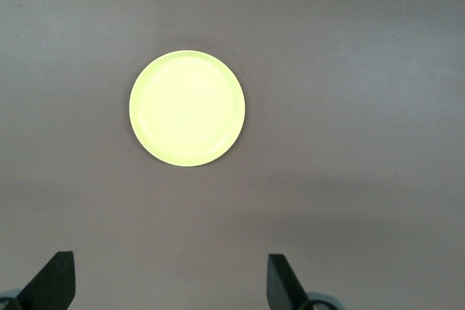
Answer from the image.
width (the yellow plate at (187, 99)) - 0.185 m
camera depth of the yellow plate at (187, 99) - 0.534 m
